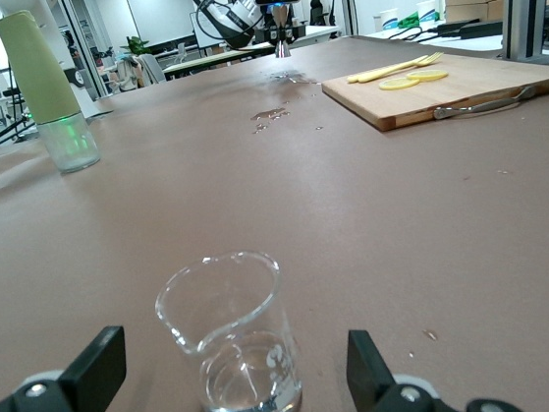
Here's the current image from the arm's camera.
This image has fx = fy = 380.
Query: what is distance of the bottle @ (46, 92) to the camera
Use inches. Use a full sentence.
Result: The bottle @ (46, 92) appears at a camera distance of 21.7 inches.
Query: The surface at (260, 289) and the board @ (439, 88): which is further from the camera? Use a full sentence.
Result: Looking at the surface at (260, 289) and the board @ (439, 88), the one further back is the board @ (439, 88).
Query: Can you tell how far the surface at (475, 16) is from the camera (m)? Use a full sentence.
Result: From the lens, the surface at (475, 16) is about 1.079 meters away.
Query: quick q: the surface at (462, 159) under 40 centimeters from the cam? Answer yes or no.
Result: yes
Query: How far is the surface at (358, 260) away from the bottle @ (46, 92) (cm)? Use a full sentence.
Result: The actual distance between the surface at (358, 260) and the bottle @ (46, 92) is close to 54.2 centimeters.
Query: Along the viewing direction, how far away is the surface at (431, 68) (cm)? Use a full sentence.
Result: Along the camera's viewing axis, the surface at (431, 68) is 61.9 centimeters out.
